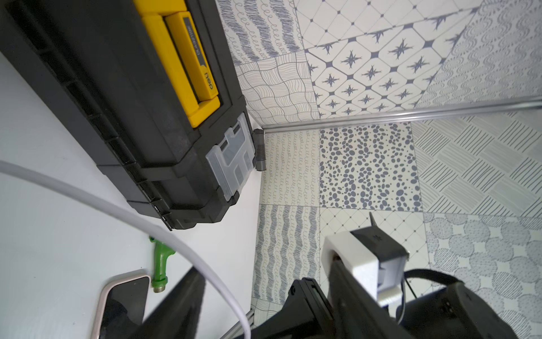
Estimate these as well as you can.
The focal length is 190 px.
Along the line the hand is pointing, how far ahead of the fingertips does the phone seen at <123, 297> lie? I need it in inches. 4.8
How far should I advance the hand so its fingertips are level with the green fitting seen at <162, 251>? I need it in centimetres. 19.1
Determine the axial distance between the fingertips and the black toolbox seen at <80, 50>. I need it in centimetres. 13.1
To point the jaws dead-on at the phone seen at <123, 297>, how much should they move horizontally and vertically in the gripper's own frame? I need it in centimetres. 23.4 to the left and 22.8 down
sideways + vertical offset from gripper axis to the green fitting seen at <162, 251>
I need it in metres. 0.200 to the left and 0.211 down
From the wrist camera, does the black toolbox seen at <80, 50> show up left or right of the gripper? left
